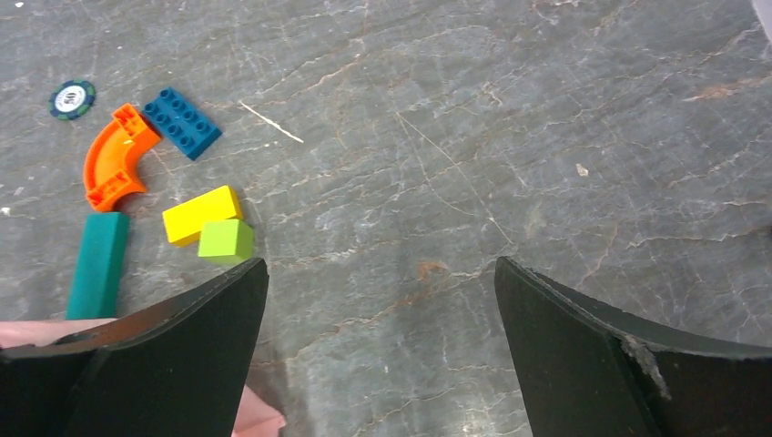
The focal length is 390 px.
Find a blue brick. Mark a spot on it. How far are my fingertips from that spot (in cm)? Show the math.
Where the fingertips would meet: pixel (381, 265), depth ≈ 14.9 cm
Blue brick: pixel (180, 122), depth ≈ 30.4 cm
Ahead = object depth − fingertip depth = 30.4 − 14.9 = 15.5 cm
Right of the fingertips ≈ -15.7 cm
Down from the fingertips ≈ -9.3 cm
Straight-line distance = √(ahead² + right² + down²) = √(15.5² + (-15.7)² + (-9.3)²) = 23.9 cm
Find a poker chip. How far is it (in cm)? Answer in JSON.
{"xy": [71, 100], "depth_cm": 33.1}
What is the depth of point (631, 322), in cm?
8.4
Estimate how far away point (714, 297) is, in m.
0.232
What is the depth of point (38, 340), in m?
0.179
